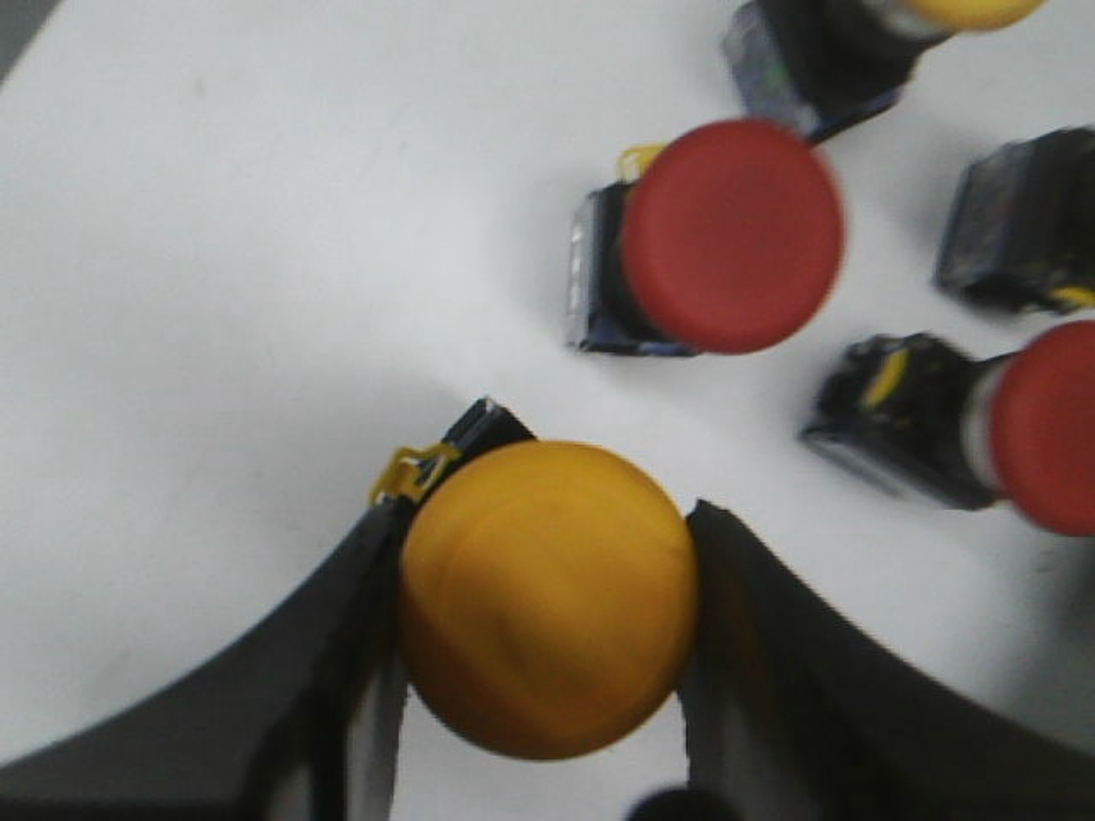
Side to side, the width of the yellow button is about 0.04m.
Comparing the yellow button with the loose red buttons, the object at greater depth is the loose red buttons.
